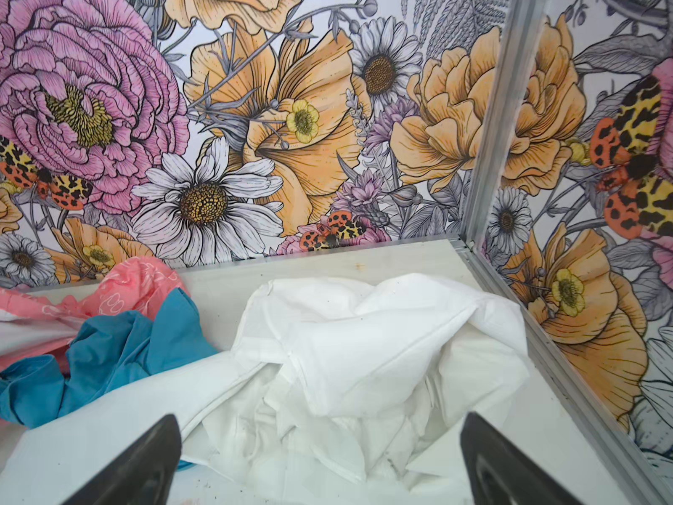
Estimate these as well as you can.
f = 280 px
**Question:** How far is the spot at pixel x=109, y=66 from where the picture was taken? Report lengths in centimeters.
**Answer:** roughly 43.9 cm

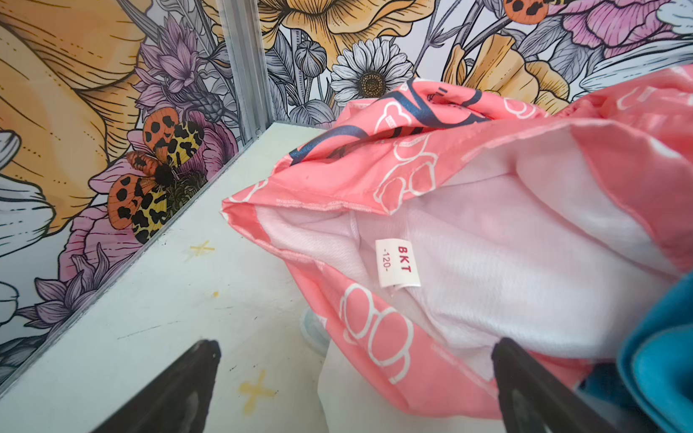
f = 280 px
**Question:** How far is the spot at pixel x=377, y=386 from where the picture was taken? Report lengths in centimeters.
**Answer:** roughly 12.9 cm

